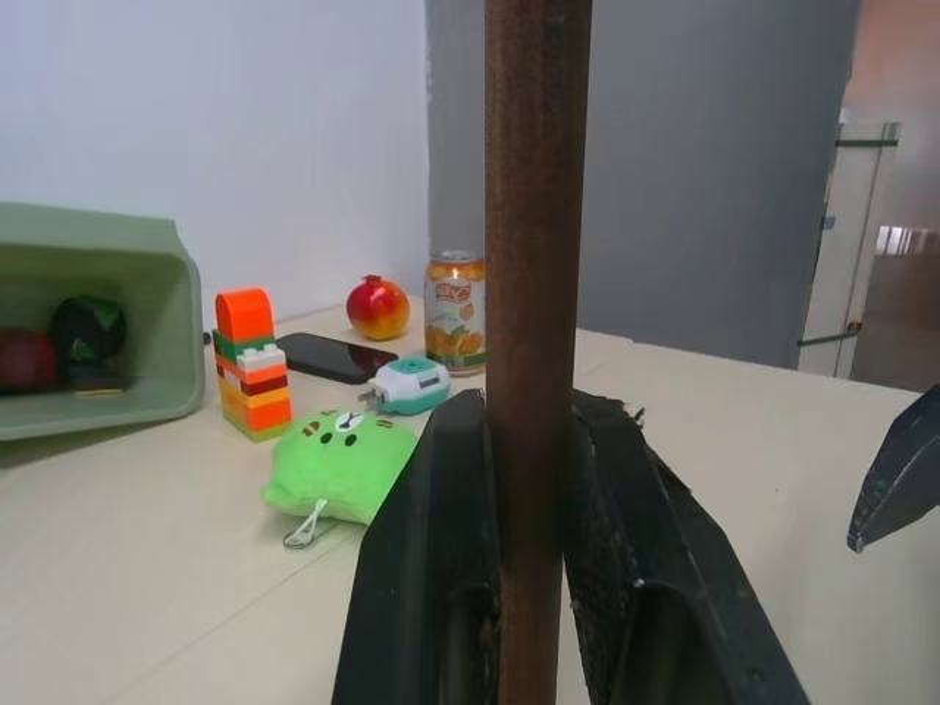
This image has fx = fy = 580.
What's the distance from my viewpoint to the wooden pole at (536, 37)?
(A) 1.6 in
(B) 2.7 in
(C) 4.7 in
(B) 2.7 in
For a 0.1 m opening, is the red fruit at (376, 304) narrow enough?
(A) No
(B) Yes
(B) Yes
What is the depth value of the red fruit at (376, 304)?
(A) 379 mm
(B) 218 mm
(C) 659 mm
(C) 659 mm
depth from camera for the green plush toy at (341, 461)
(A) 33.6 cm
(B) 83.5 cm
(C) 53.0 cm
(A) 33.6 cm
